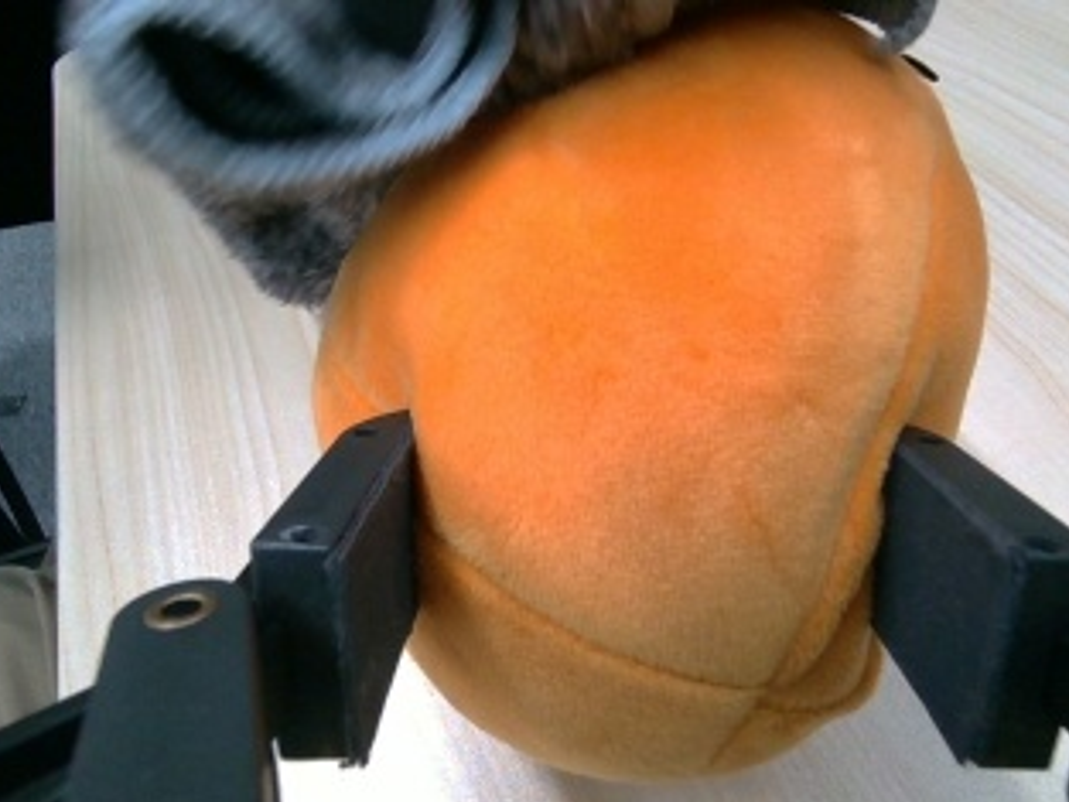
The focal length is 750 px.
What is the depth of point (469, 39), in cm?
9.3
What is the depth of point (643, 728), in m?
0.080
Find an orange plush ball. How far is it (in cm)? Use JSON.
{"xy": [657, 305], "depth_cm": 7.5}
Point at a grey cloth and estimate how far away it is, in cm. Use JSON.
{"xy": [278, 97], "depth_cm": 9.2}
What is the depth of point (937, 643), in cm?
7.7
